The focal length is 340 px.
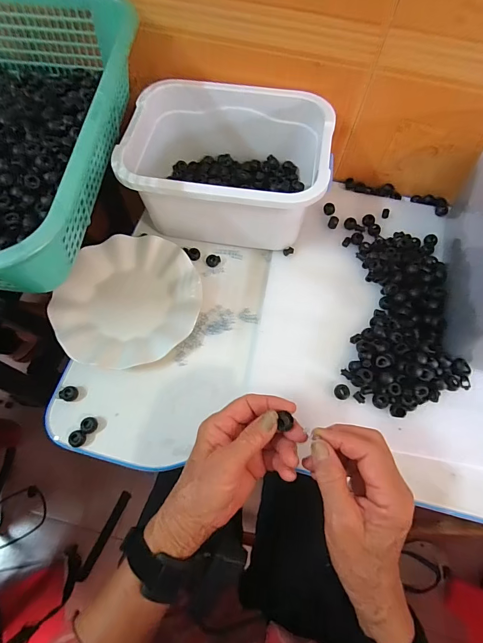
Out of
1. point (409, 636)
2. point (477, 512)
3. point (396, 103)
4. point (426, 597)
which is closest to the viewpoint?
point (409, 636)

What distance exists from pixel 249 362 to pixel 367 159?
1.161 feet

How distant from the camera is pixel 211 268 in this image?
478 millimetres

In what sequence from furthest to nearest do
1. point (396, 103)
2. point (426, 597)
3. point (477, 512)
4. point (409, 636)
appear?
1. point (426, 597)
2. point (396, 103)
3. point (477, 512)
4. point (409, 636)

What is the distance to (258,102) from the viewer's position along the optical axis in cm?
45.9

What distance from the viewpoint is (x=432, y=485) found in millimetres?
379

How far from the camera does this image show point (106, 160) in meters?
0.392

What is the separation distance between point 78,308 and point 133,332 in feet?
0.256

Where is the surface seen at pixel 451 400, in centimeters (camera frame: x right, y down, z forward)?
(24.8, 9.3, 40.3)

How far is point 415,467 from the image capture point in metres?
0.384

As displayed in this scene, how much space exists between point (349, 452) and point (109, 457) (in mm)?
260

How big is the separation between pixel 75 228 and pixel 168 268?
14.6 cm

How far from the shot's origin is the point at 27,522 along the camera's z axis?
92.6cm

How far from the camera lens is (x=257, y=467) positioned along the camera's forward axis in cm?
32.9

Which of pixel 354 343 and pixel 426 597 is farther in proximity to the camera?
pixel 426 597

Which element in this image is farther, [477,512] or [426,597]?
[426,597]

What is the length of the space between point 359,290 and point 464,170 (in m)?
0.237

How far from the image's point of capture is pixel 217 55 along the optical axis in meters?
0.460

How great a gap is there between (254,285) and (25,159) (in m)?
0.293

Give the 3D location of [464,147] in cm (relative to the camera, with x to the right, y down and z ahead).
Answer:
(30.3, -23.7, 46.5)

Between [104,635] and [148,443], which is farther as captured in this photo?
[148,443]

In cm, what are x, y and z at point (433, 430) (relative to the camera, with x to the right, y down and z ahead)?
(22.3, 12.6, 39.5)

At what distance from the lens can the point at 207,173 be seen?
51.7cm
